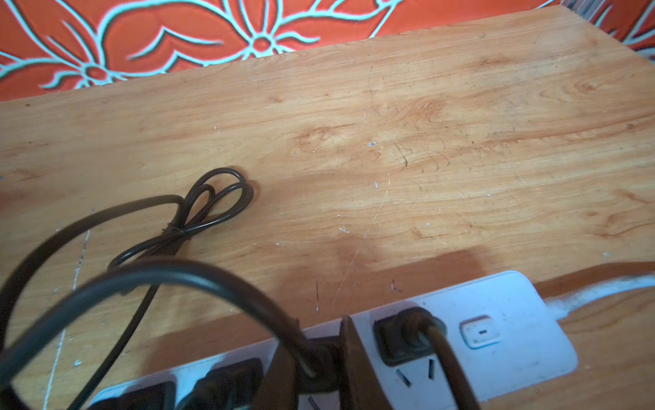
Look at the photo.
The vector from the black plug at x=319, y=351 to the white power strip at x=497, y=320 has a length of 99 mm.
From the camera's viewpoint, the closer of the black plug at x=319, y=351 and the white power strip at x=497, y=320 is the black plug.
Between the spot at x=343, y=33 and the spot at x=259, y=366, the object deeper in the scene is the spot at x=343, y=33.
